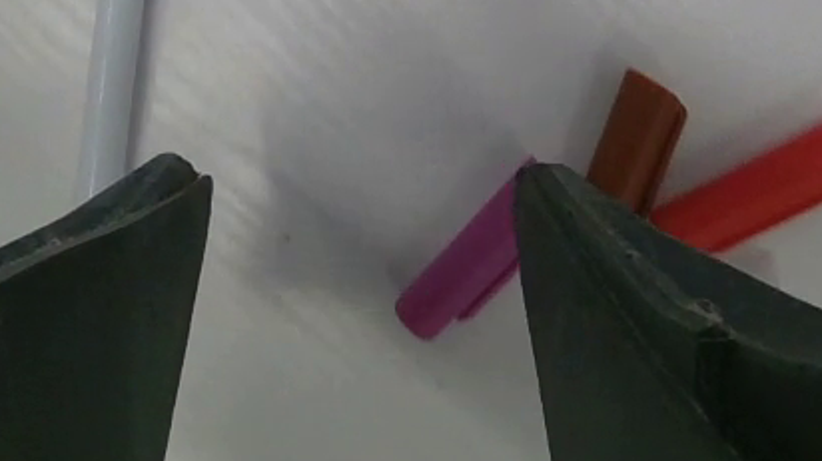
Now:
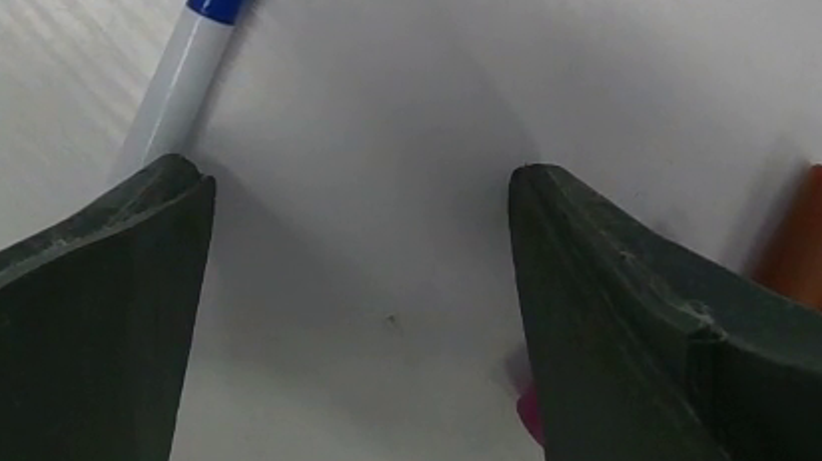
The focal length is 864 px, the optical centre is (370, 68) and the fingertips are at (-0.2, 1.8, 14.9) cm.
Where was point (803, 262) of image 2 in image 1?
[629, 160]
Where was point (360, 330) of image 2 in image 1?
[256, 248]
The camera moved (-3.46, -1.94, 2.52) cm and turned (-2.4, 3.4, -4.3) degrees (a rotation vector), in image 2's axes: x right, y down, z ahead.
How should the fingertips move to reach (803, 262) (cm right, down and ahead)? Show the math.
In image 1: (629, 160)
Lens distortion: small
Corrected for the turn = (629, 160) rotated by (2.4, -3.4, 4.3) degrees = (567, 139)
Disparity in x = 567 - 803 = -236 px
Pixels from centre = 567 - 370 = 197 px
Depth = (focal length * move right - pixels from centre * move ahead) / disparity = (864 * (-3.46) - 197 * 2.52) / (-236) = (-2989.44 - 496.44) / (-236) = -3485.88 / (-236) = 14.8 cm
Right of the camera = (x - centre x) * depth / focal length = (803 - 370) * 14.8 / 864 = 7.4 cm
Down from the camera = (y - centre y) * depth / focal length = (262 - 68) * 14.8 / 864 = 3.3 cm
From the fingertips = (right, down, depth) - fingertips = (7.4, 3.3, 14.8) - (-0.2, 1.8, 14.9) = (7.6, 1.5, -0.1) cm
Would closing now pinch that exact spot? no
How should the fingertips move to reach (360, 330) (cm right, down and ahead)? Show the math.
In image 1: (256, 248)
Lens distortion: small
Corrected for the turn = (256, 248) rotated by (2.4, -3.4, 4.3) degrees = (193, 201)
Disparity in x = 193 - 360 = -167 px
Pixels from centre = 193 - 370 = -177 px
Depth = (focal length * move right - pixels from centre * move ahead) / disparity = (864 * (-3.46) - (-177) * 2.52) / (-167) = (-2989.44 - (-446.04)) / (-167) = -2543.4 / (-167) = 15.2 cm
Right of the camera = (x - centre x) * depth / focal length = (360 - 370) * 15.2 / 864 = -0.2 cm
Down from the camera = (y - centre y) * depth / focal length = (330 - 68) * 15.2 / 864 = 4.6 cm
From the fingertips = (right, down, depth) - fingertips = (-0.2, 4.6, 15.2) - (-0.2, 1.8, 14.9) = (0.0, 2.8, 0.3) cm
Would closing now pinch that exact spot? no
